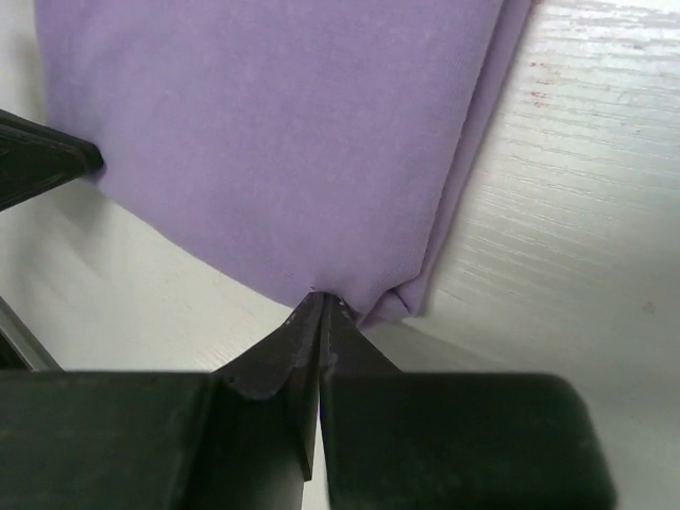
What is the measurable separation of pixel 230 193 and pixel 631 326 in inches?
5.58

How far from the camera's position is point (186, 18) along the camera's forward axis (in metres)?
0.164

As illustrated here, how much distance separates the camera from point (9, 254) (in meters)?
0.379

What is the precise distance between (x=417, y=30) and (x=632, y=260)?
0.079 metres

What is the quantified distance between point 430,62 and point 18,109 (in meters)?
0.321

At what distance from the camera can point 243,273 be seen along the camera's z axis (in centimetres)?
17.6

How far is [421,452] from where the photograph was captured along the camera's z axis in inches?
1.20

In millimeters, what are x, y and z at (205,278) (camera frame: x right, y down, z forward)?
(-64, 8, 196)

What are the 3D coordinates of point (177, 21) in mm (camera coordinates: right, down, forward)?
(-66, -97, 167)

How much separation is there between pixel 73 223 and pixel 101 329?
0.074 meters

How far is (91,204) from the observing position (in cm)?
25.6

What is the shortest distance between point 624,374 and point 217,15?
0.173 metres

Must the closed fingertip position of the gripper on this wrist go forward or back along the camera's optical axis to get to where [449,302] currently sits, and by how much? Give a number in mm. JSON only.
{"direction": "back", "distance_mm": 25}

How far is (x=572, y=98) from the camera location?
0.315 feet

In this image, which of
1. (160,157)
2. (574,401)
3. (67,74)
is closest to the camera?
(574,401)

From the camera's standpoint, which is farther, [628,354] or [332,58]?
[332,58]

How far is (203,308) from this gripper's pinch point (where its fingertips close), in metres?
0.081

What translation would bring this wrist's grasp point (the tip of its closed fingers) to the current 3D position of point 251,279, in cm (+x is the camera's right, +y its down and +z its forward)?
(-3.1, -0.9, 2.5)

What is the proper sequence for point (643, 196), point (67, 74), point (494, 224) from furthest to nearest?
point (67, 74) → point (494, 224) → point (643, 196)

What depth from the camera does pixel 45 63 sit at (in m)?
0.247

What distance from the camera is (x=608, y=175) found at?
0.095 meters

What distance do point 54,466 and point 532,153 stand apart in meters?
0.109

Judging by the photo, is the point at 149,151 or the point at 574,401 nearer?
the point at 574,401

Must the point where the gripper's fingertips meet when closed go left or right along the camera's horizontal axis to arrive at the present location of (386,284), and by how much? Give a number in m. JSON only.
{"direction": "right", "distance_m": 0.021}

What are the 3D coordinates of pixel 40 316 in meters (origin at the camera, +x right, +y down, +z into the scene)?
(-0.260, 0.047, 0.357)

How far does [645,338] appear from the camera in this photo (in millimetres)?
96

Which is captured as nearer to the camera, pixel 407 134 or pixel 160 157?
pixel 407 134
